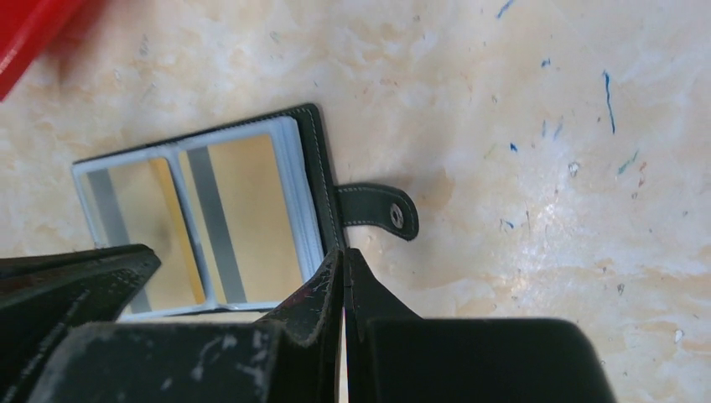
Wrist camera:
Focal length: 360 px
depth check: the spot at pixel column 26, row 40 vs the spot at pixel column 538, row 39, which is farther
=> The spot at pixel column 26, row 40 is further away.
depth check: the spot at pixel column 68, row 296 vs the spot at pixel column 383, row 389, which is farther
=> The spot at pixel column 68, row 296 is further away.
depth check: the spot at pixel column 38, row 366 vs the spot at pixel column 146, row 28, which is farther
=> The spot at pixel column 146, row 28 is further away.
Estimate the real-world distance between the spot at pixel column 38, row 366 and the spot at pixel column 383, row 389.
=> ~181 millimeters
Give the depth of the spot at pixel column 262, row 301 relative to the camera.
=> Roughly 196 millimeters from the viewpoint.
